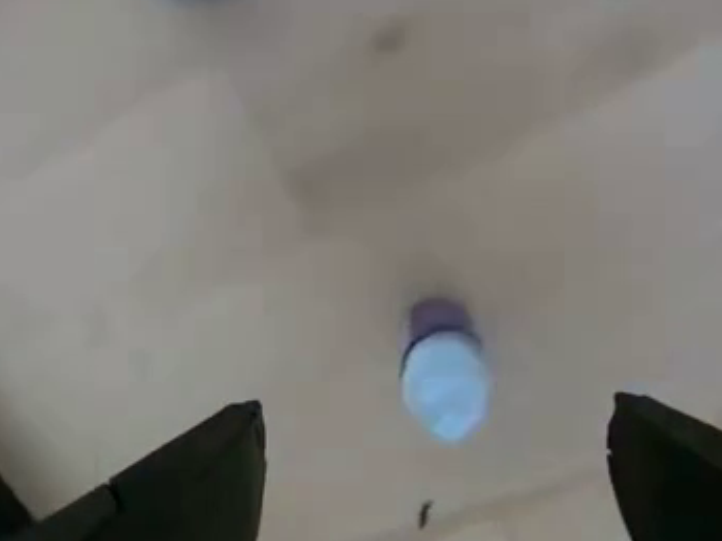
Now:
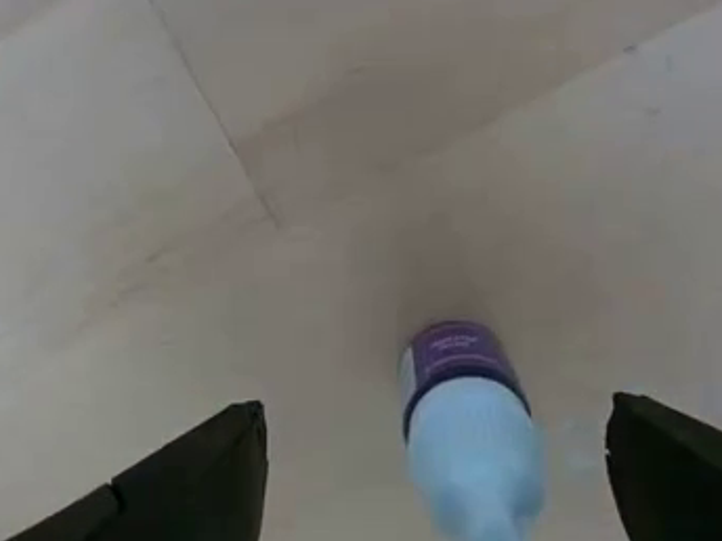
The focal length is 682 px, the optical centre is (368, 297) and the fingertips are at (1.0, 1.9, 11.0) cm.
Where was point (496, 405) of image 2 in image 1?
[463, 352]
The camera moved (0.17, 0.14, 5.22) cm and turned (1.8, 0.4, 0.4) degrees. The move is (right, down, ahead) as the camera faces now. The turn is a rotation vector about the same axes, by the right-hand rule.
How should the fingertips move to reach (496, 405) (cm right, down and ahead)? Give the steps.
Match in image 1: (463, 352)
Lens distortion: small
Without the rotation = (463, 352) rotated by (-1.8, -0.4, -0.4) degrees = (459, 373)
Shift in x = 459 - 496 = -37 px
Pixels from centre = 459 - 368 = 91 px
Depth = (focal length * move right - pixels from centre * move ahead) / shift = (682 * 0.17 - 91 * 5.22) / (-37) = (115.94 - 475.02) / (-37) = -359.08 / (-37) = 9.7 cm
Right of the camera = (x - centre x) * depth / focal length = (496 - 368) * 9.7 / 682 = 1.8 cm
Down from the camera = (y - centre y) * depth / focal length = (405 - 297) * 9.7 / 682 = 1.5 cm
Offset = (right, down, depth) - fingertips = (1.8, 1.5, 9.7) - (1.0, 1.9, 11.0) = (0.8, -0.4, -1.3) cm
Is that point where the fingertips would close? yes
